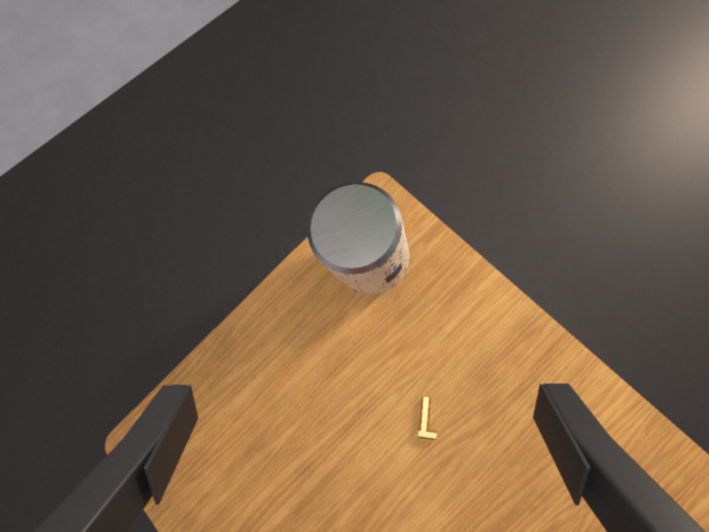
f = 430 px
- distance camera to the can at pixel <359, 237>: 33 cm
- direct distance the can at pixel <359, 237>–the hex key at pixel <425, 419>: 18 cm
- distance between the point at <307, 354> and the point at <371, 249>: 15 cm
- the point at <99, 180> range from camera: 51 cm
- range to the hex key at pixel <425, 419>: 39 cm
